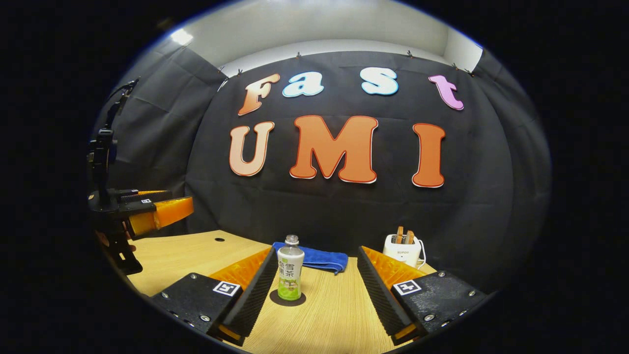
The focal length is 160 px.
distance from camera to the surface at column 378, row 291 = 0.07 m.
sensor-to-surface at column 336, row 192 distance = 0.57 m.
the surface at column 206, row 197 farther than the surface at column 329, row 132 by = 0.17 m.
